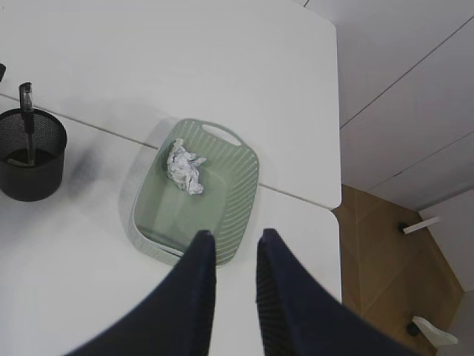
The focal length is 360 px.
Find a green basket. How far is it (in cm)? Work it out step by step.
Location: (170, 215)
Opposite edges: (170, 264), (225, 127)
Apparent size = √((225 - 170)² + (264 - 127)²) = 148 px
Actual size ≈ 21.9 cm
Depth = focal length · actual size / apparent size = 360 · 21.9 / 148 = 53.3 cm
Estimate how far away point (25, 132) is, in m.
0.47
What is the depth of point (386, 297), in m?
1.52
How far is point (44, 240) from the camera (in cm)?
48.0
